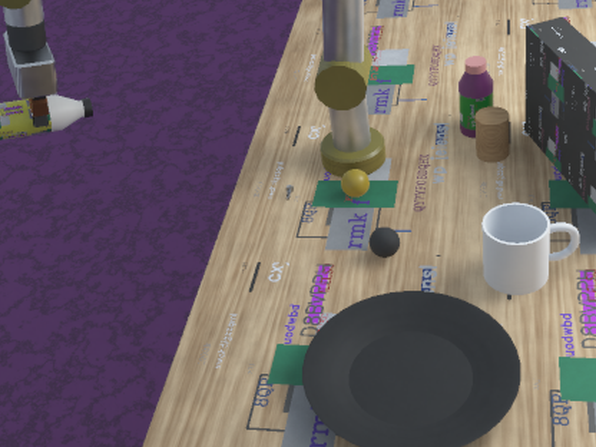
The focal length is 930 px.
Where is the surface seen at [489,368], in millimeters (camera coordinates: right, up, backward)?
(210, -160, -1051)

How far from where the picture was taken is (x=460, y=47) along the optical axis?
5.288 ft

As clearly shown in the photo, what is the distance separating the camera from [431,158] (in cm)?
138.0

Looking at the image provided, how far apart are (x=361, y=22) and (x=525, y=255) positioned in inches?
14.88

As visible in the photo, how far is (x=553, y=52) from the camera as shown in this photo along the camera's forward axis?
48.34 inches

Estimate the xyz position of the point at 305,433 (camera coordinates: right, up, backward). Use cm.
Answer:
(0.8, -22.8, -102.7)

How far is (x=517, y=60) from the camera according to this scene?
155.4cm

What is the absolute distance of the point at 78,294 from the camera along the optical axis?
2.671 metres

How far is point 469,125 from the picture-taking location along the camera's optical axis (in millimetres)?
1393

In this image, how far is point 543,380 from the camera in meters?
1.042

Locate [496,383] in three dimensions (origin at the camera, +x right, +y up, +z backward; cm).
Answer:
(21.4, -17.2, -103.1)

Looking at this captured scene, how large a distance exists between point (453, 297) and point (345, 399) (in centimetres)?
18.7

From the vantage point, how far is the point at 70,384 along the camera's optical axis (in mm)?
2405

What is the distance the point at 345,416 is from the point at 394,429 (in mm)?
54

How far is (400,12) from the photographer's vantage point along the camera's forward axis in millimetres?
1742
